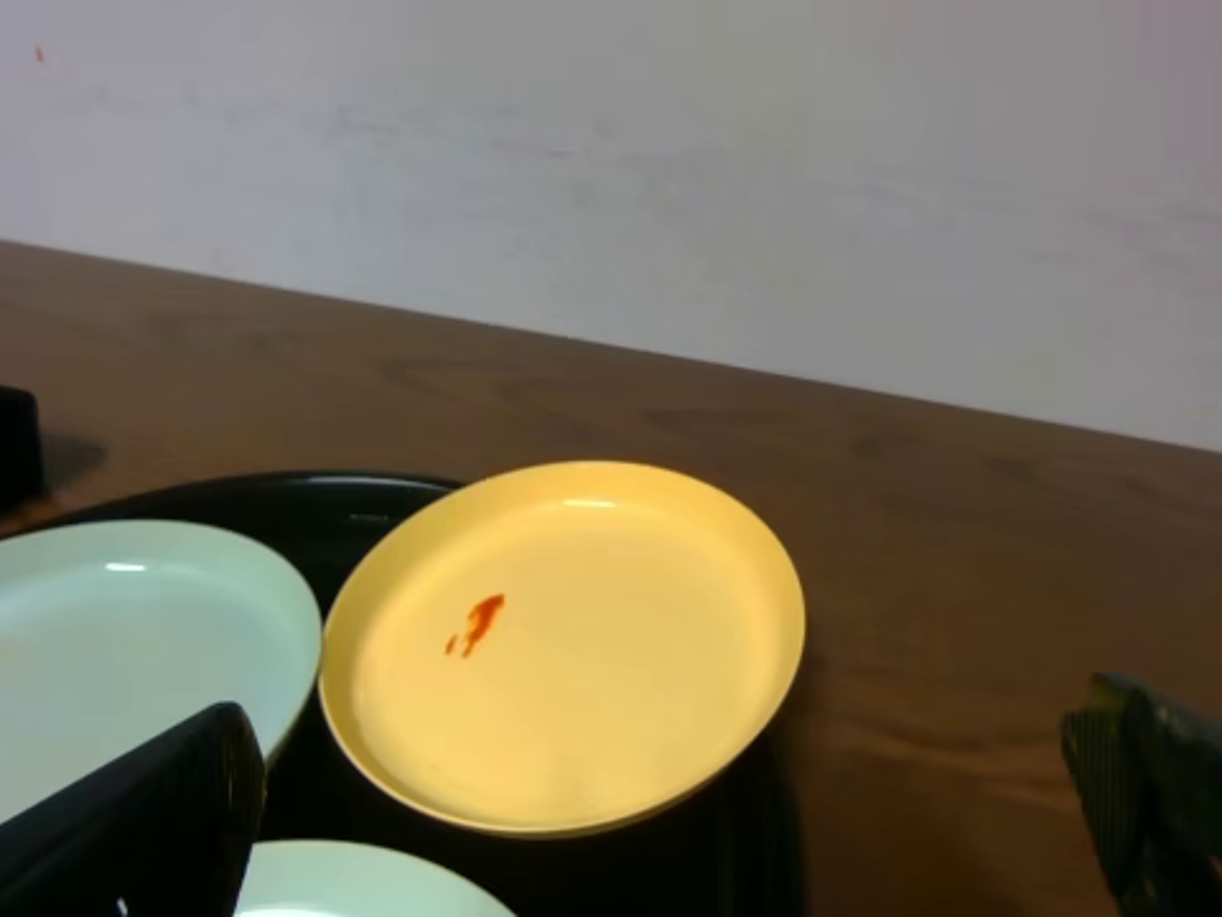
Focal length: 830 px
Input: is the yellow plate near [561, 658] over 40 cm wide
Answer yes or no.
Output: no
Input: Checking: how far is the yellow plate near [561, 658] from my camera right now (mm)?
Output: about 322 mm
